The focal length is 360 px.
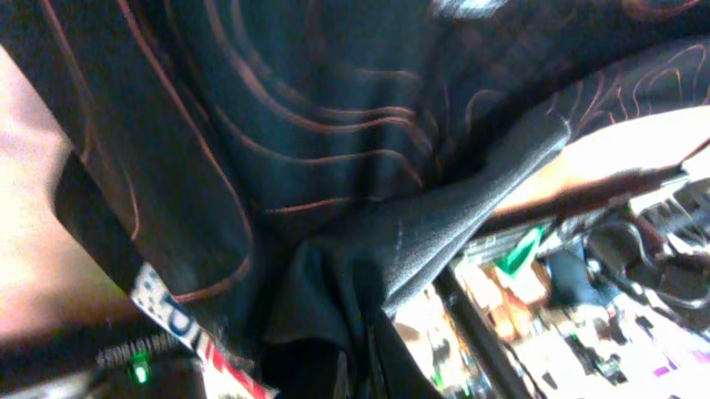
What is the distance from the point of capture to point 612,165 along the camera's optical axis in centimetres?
41.0

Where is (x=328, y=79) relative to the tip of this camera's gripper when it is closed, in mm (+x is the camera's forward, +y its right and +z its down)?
(61, -12, -86)

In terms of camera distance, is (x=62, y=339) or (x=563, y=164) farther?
(x=563, y=164)

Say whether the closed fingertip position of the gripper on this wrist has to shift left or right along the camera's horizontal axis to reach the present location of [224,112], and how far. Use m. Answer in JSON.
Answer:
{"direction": "left", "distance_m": 0.052}

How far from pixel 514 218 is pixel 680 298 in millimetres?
184

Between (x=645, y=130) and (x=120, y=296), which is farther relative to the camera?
(x=645, y=130)

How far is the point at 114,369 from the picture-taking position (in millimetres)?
214

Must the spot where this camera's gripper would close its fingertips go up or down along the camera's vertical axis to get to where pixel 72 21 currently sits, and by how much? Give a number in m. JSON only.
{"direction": "up", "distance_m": 0.085}

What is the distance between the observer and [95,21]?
0.104 metres

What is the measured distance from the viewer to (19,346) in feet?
0.683

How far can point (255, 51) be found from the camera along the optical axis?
0.132 m

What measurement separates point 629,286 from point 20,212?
0.533 meters

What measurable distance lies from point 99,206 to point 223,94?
0.071 metres

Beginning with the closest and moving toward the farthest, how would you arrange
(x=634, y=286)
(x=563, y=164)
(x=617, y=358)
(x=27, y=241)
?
(x=27, y=241)
(x=563, y=164)
(x=634, y=286)
(x=617, y=358)

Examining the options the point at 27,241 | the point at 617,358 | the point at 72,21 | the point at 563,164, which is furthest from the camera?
the point at 617,358

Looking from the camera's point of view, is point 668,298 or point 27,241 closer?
point 27,241

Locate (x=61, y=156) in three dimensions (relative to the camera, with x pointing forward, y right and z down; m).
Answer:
(0.136, -0.113, -0.017)

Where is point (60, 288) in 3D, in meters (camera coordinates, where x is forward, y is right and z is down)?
(0.188, -0.157, 0.047)

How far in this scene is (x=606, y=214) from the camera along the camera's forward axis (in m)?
0.435

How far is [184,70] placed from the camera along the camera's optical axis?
0.412 feet

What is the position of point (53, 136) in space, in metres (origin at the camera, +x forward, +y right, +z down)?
(0.130, -0.111, -0.023)

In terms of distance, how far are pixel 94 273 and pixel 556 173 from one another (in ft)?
1.260

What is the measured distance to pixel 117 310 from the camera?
8.73 inches

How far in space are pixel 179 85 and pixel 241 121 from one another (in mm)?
27

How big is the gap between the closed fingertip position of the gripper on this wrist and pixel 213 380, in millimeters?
199

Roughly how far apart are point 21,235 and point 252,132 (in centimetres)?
11.0

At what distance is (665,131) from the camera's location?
0.398 meters
